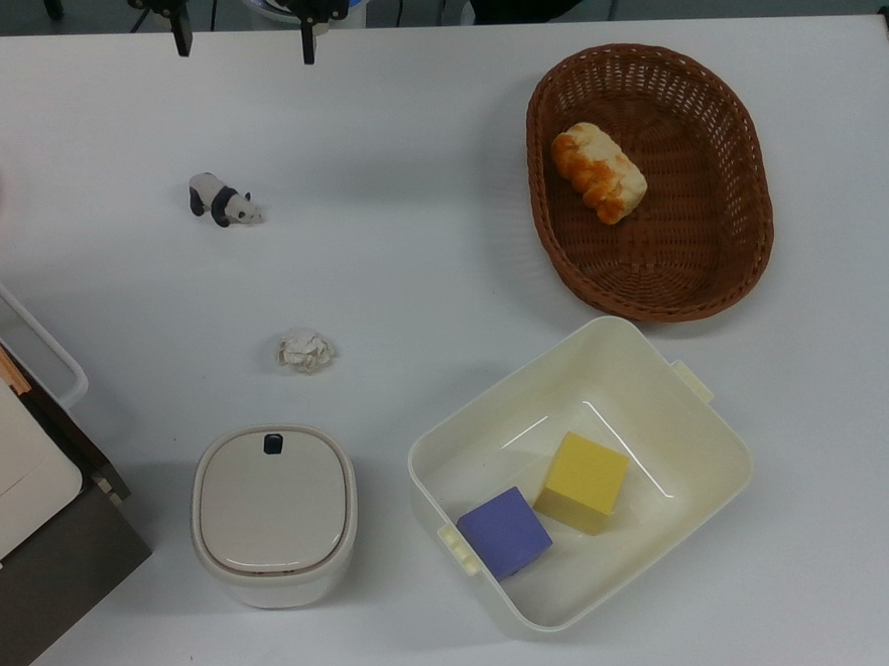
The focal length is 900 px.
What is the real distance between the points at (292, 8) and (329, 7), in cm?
2.5
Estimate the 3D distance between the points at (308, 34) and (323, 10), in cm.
2.2
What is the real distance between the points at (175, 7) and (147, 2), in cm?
1.9
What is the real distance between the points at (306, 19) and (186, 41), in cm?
9.7
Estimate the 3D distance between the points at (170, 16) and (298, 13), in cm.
9.1
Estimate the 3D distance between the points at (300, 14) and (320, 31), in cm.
2.9
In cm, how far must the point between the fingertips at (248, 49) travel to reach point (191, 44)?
4.3
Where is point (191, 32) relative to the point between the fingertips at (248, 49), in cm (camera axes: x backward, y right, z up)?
0.4, -4.2, 1.1
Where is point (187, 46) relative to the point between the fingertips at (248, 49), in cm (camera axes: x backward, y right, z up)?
0.9, -4.3, -0.1
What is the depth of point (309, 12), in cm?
61.6
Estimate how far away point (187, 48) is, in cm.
65.8
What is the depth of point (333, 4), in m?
0.608
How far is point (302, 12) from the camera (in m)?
0.616
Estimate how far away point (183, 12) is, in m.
0.643
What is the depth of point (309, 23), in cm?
62.4
